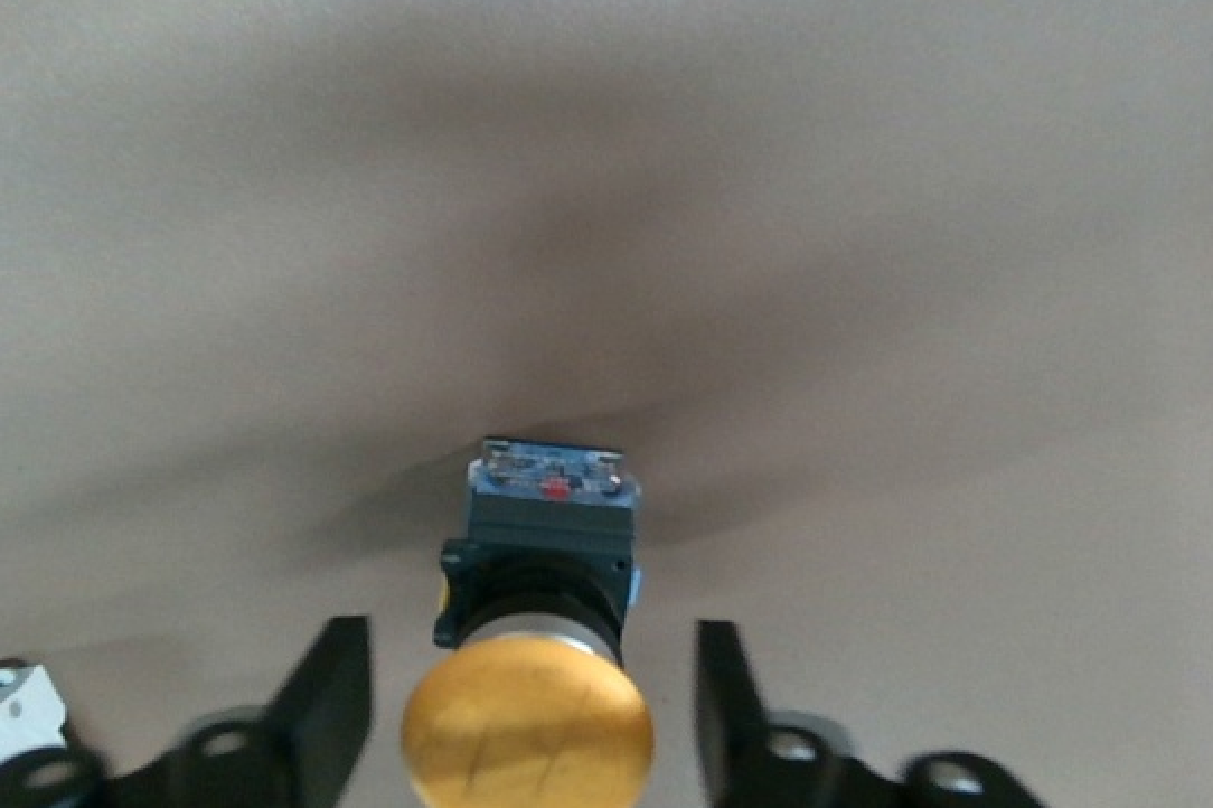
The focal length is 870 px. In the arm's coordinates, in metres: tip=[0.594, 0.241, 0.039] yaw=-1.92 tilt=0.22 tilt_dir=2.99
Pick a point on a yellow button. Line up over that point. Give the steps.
Yellow button: at (529, 739)
Going straight down, the gripper lands at: (539, 665)
Gap right in the image ≈ 0.000 m
Gap up in the image ≈ 0.016 m (measured parallel to the ground, though from here the point appears below the landing spot)
Image right, in the arm's axes = (cos(yaw), sin(yaw)) = (cos(-1.92), sin(-1.92)) = (-0.342, -0.940)
Image up, in the arm's axes = (-sin(yaw), cos(yaw)) = (0.940, -0.342)
Move = gap right · image right + gap up · image up = 0.000 · (-0.342, -0.940) + 0.016 · (0.940, -0.342) = (0.015, -0.005) m
Target = tip + move = (0.594, 0.241) + (0.015, -0.005) = (0.609, 0.236) m
Length of the move = √(0.015² + (-0.005)²) = 0.016 m
Lined up to begin with (within 0.02 m)? 0.016 < 0.02, so yes
